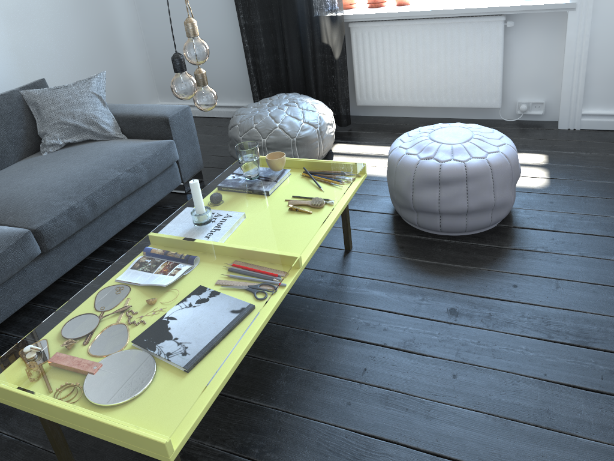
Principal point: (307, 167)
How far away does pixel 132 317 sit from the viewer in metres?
11.0

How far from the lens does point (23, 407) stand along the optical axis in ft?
4.26

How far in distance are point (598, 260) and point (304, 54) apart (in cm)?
225

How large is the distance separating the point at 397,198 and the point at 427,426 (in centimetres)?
110

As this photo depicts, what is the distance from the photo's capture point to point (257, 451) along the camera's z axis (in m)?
1.51

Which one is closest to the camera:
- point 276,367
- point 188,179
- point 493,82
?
point 276,367

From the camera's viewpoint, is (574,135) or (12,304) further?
(574,135)

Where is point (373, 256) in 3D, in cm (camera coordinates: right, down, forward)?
(29, 39, 230)

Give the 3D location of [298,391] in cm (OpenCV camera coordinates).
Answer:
(-3, 71, 168)

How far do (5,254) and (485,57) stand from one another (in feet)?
9.31

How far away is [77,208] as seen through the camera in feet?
7.59

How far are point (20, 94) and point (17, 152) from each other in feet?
1.09

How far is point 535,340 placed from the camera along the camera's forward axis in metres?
1.76

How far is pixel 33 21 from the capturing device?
3.38 metres

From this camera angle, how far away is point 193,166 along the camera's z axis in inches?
123

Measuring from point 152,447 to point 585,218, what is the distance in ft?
6.73

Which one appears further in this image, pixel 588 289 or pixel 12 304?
pixel 12 304

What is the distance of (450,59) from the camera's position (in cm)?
344

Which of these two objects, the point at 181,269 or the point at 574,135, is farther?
the point at 181,269

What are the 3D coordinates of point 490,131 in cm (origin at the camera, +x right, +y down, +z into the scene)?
(87, -17, 251)

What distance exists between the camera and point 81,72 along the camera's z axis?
376cm

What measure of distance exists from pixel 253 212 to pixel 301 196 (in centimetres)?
116

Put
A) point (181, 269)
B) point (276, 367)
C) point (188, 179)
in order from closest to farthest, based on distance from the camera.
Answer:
point (276, 367), point (188, 179), point (181, 269)
